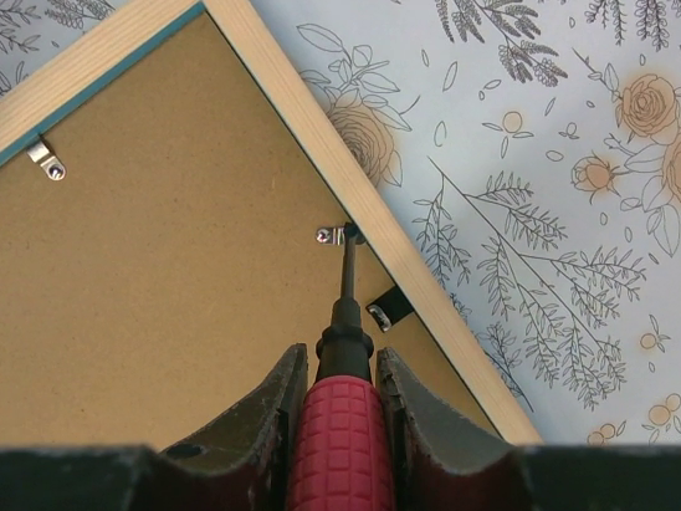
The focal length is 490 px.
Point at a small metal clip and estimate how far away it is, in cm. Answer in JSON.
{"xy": [40, 152], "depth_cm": 19.7}
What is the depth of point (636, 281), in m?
0.241
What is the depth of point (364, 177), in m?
0.206
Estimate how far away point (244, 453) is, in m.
0.073
